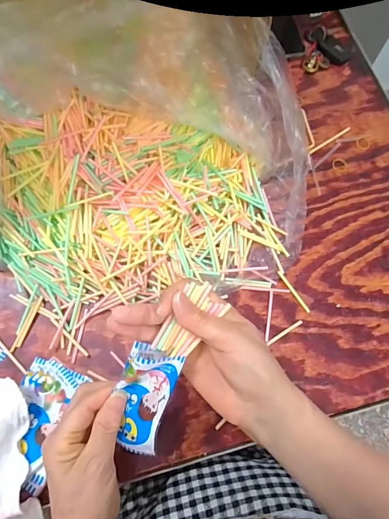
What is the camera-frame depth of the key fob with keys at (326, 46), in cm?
56.3
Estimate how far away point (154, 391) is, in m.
0.273
